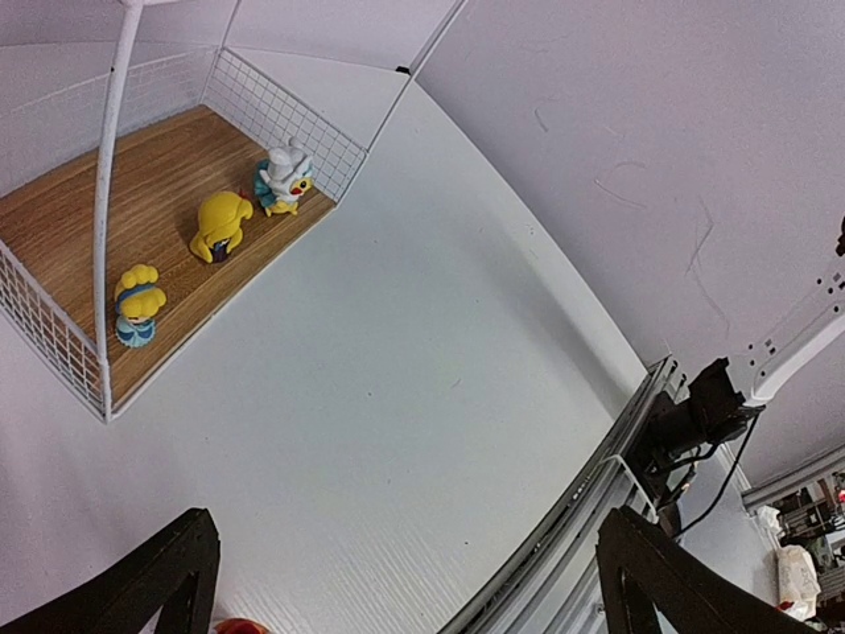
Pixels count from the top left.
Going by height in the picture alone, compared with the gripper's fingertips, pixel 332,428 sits higher.
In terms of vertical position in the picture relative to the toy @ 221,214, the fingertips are further down.
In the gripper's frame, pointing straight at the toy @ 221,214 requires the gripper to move up.
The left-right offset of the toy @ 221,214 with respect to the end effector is 12.9 cm left.
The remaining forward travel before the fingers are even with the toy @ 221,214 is 22.3 cm.
